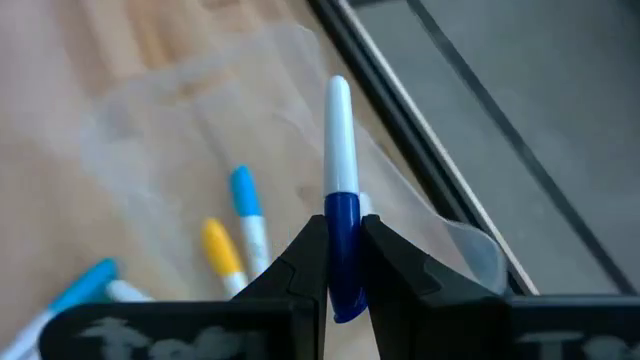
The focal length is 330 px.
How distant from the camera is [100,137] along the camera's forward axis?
23.0cm

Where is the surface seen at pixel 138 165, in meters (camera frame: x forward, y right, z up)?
(0.229, -0.126, 0.009)

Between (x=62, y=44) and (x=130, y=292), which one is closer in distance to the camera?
(x=130, y=292)

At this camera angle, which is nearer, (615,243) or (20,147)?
(20,147)

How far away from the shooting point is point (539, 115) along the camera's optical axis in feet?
5.09

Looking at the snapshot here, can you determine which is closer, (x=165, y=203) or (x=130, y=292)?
(x=130, y=292)

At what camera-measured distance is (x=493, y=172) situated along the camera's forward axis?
4.485 ft

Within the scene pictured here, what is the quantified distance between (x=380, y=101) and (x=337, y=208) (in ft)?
0.65

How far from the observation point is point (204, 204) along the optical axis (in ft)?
0.75

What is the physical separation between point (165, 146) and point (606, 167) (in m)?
1.93

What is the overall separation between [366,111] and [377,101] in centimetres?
1.2

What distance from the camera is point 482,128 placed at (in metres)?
1.45

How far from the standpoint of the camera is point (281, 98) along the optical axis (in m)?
0.27

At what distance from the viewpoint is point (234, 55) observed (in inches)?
10.97

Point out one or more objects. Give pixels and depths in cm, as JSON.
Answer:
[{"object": "blue-capped marker", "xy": [340, 190], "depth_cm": 10.4}]

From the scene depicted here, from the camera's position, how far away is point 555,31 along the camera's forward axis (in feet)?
5.94

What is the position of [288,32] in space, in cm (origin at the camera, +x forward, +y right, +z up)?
(29.9, -2.7, 13.5)

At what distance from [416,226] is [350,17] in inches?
7.77
